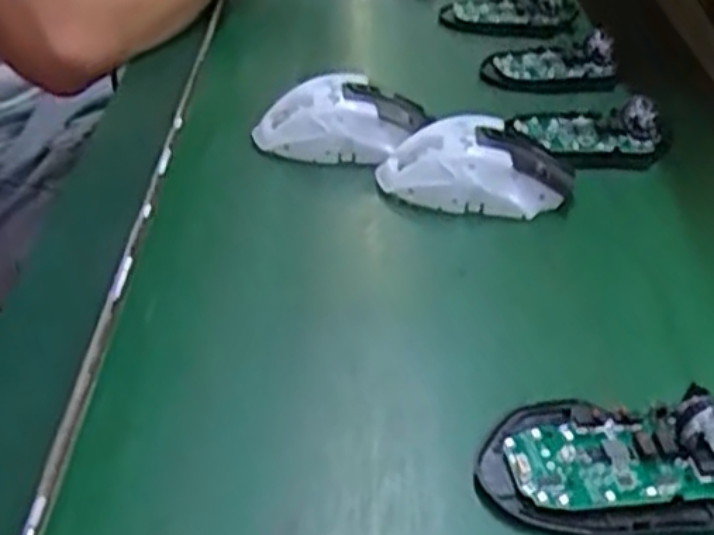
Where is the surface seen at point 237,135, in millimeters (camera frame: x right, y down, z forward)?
(-75, -83, 613)

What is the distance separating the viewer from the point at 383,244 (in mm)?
549

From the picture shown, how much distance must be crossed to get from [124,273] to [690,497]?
0.290 metres

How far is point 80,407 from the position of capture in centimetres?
42.5

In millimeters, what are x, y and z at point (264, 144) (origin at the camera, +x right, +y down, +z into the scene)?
(-57, -76, 597)

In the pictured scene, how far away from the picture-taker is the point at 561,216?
56.2cm

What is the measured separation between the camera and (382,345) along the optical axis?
1.573 ft

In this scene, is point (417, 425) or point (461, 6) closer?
point (417, 425)

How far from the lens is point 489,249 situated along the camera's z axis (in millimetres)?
541

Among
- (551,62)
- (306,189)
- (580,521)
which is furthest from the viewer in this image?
(551,62)

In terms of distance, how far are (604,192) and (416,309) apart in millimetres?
153

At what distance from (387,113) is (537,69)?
17.0cm

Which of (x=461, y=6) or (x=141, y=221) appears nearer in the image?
(x=141, y=221)

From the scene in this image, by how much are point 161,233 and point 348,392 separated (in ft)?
0.507

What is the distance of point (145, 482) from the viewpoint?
39.6 cm

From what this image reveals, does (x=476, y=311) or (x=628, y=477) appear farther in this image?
(x=476, y=311)

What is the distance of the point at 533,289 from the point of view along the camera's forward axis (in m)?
0.505

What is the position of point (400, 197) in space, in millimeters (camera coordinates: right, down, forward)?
(26, -41, 566)

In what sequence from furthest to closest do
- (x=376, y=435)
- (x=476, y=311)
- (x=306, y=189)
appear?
(x=306, y=189)
(x=476, y=311)
(x=376, y=435)

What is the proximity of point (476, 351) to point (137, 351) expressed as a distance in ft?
0.527

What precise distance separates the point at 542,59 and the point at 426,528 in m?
0.456

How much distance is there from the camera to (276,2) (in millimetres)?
806

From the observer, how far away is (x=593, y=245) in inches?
21.11
